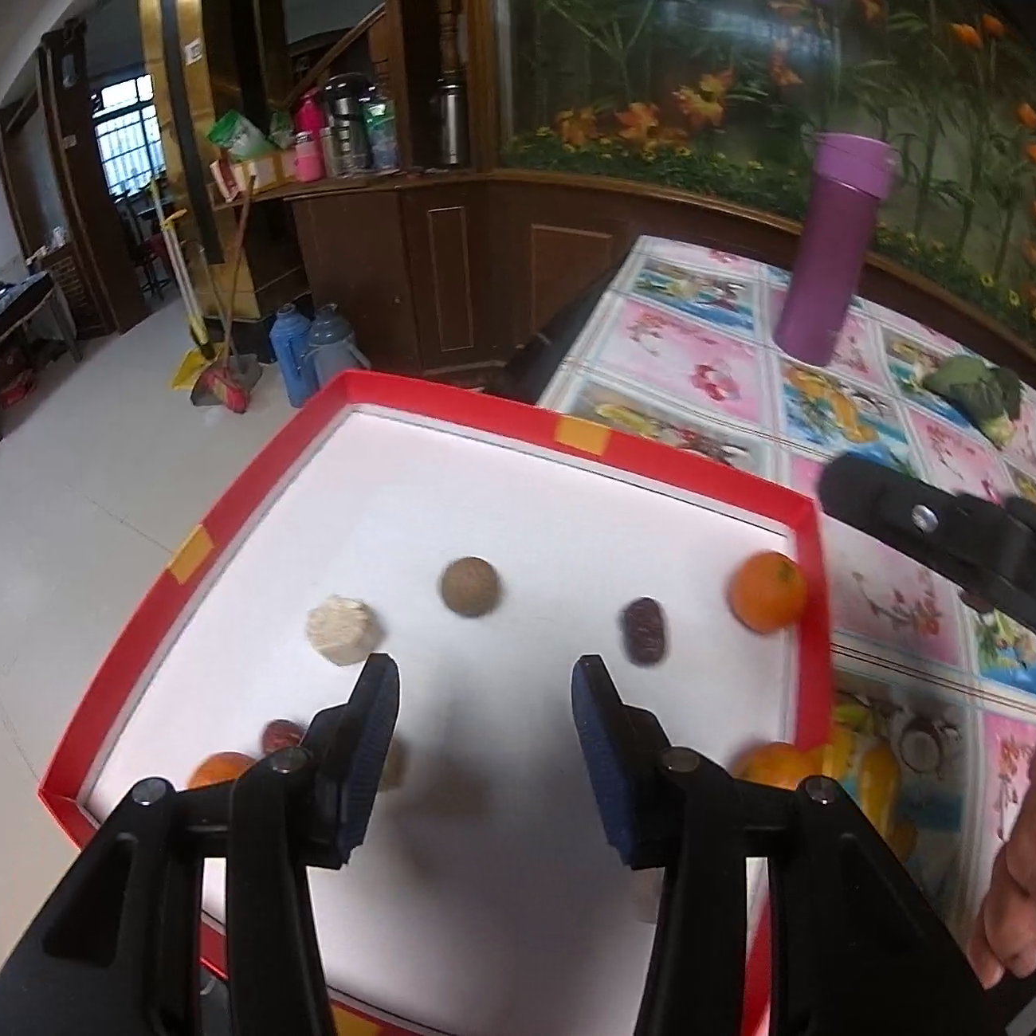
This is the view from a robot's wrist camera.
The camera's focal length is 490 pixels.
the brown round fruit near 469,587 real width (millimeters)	23
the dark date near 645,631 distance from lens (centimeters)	17
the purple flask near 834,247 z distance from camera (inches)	11
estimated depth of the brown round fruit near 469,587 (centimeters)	18
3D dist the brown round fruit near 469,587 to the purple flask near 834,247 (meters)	0.39
